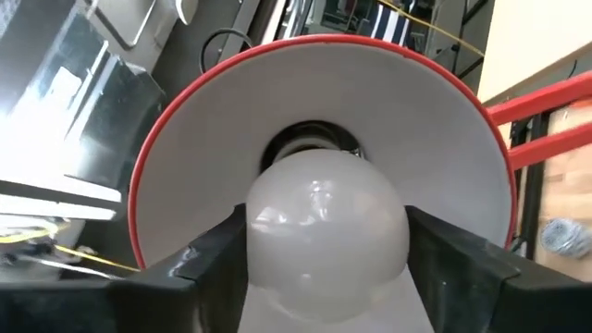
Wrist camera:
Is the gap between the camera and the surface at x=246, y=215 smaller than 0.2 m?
yes
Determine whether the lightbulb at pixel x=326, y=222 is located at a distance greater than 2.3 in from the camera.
yes
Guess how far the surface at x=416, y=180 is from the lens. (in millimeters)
125 mm
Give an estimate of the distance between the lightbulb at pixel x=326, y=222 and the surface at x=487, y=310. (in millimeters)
42 mm
